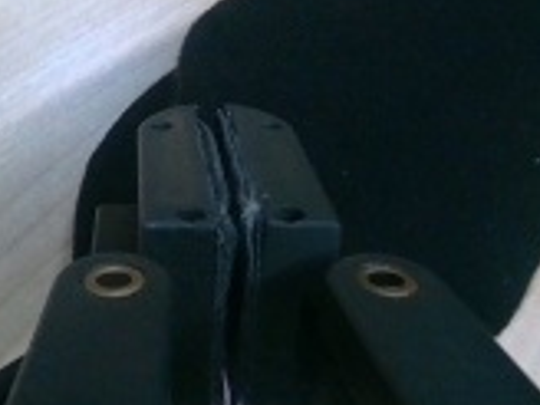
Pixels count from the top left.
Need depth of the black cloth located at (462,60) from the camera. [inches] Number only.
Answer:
8.3
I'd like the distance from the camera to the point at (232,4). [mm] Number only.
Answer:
185
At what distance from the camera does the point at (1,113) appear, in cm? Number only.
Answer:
16.0
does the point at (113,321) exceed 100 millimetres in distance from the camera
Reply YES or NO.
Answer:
NO
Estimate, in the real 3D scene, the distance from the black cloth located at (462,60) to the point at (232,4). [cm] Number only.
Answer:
6.9
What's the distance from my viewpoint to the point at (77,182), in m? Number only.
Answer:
0.162
